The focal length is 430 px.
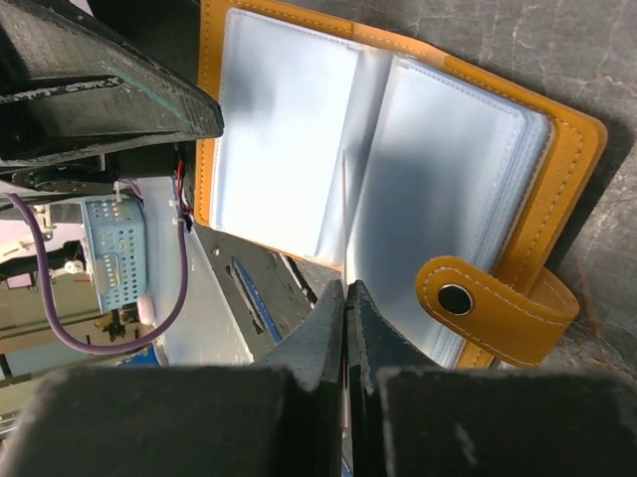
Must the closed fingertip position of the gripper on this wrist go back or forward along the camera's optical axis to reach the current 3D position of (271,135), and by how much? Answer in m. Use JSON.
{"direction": "forward", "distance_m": 0.024}

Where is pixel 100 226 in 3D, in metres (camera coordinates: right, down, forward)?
(-0.365, -0.021, 0.750)

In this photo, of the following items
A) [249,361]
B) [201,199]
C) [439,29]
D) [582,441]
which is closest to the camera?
[582,441]

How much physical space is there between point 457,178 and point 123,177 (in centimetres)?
36.1

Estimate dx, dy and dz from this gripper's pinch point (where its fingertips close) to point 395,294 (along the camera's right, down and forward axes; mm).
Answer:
(18, 3, 5)

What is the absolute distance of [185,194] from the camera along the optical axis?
0.44 m

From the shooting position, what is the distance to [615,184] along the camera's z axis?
9.7 cm

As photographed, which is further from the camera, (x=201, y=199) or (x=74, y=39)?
(x=201, y=199)

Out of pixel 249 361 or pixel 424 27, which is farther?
pixel 249 361

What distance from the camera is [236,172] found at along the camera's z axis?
186 millimetres

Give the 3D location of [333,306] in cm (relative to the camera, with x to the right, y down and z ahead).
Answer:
(0.4, 1.8, 11.6)

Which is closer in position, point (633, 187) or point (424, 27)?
point (633, 187)

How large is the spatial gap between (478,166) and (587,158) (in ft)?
0.09

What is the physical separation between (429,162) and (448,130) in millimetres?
12

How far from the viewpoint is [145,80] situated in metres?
0.15

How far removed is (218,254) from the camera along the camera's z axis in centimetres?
38.7

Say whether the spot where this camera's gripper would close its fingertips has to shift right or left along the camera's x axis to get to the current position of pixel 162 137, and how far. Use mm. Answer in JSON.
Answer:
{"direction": "left", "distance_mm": 67}

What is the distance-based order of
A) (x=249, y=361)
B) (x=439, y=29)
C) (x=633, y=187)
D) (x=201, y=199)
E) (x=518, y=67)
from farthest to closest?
(x=249, y=361), (x=201, y=199), (x=439, y=29), (x=518, y=67), (x=633, y=187)

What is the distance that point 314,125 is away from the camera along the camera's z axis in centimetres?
16.5

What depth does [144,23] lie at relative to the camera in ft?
0.65

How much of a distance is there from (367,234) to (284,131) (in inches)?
2.04

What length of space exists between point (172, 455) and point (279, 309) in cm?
26.7

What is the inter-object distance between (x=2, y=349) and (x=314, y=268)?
5.57 meters

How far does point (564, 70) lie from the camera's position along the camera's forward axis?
104mm

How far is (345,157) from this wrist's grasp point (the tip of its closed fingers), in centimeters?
5.1

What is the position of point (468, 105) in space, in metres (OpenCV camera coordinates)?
(0.041, -0.037, 0.115)

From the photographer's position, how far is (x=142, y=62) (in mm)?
146
